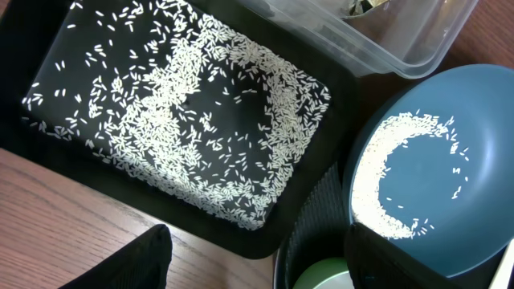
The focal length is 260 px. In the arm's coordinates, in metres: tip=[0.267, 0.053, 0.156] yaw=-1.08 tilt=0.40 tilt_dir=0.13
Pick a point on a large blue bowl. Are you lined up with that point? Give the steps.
Large blue bowl: pixel (468, 93)
Spot straight below the gripper: (234, 165)
Offset right in the picture ≈ 0.212 m
Offset up in the picture ≈ 0.070 m
Picture right, in the arm's axes = (cos(yaw), sin(yaw)) = (cos(-1.08), sin(-1.08)) = (0.471, -0.882)
Picture up, in the arm's axes = (-sin(yaw), cos(yaw)) = (0.882, 0.471)
Move = offset right * picture right + offset up * picture up = 0.212 * (0.471, -0.882) + 0.070 * (0.882, 0.471) = (0.162, -0.154) m
New position = tip + move = (0.267, 0.053) + (0.162, -0.154) = (0.429, -0.101) m
Distance to move = sqrt(0.162^2 + (-0.154)^2) = 0.224 m
Lined up (within 0.02 m)? 0.224 >= 0.02, so no
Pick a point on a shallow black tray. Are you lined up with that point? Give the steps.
Shallow black tray: pixel (33, 18)
Spot straight below the gripper: (234, 165)
Offset right in the picture ≈ -0.162 m
Offset up in the picture ≈ 0.123 m
Picture right, in the arm's axes = (cos(yaw), sin(yaw)) = (cos(-1.08), sin(-1.08)) = (0.471, -0.882)
Picture up, in the arm's axes = (-sin(yaw), cos(yaw)) = (0.882, 0.471)
Move = offset right * picture right + offset up * picture up = -0.162 * (0.471, -0.882) + 0.123 * (0.882, 0.471) = (0.032, 0.201) m
New position = tip + move = (0.267, 0.053) + (0.032, 0.201) = (0.299, 0.254) m
Distance to move = sqrt(0.032^2 + 0.201^2) = 0.204 m
Lined up (within 0.02 m)? 0.204 >= 0.02, so no
